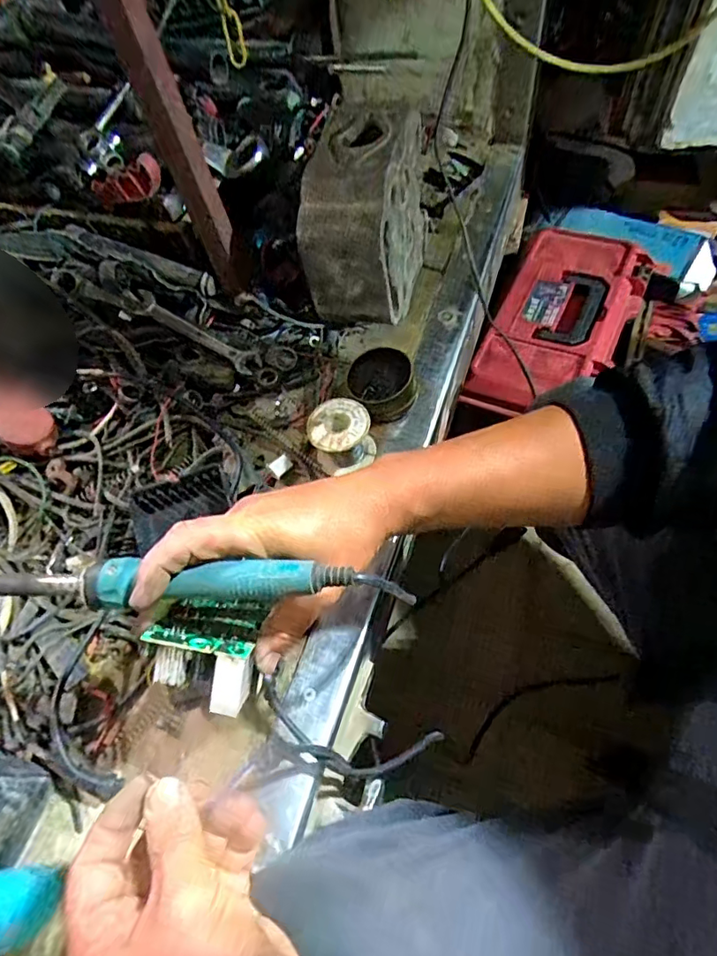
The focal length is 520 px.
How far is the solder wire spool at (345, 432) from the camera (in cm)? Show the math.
Edge pixels: (329, 399), (353, 470)
True size: about 6.8 cm
Apparent size = sqrt((353 - 329)^2 + (470 - 399)^2) = 75 px
Depth = focal length * true size / apparent size = 520 * 6.8 / 75 = 47.1 cm
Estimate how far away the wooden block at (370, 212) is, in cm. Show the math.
Edge pixels: (344, 101), (344, 325)
True size: about 22.7 cm
Apparent size = 325 - 101 = 224 px
Depth = focal length * true size / apparent size = 520 * 22.7 / 224 = 52.7 cm
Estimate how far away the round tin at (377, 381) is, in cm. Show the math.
Edge pixels: (380, 347), (380, 424)
True size: about 7.4 cm
Apparent size = 424 - 347 = 77 px
Depth = focal length * true size / apparent size = 520 * 7.4 / 77 = 50.0 cm
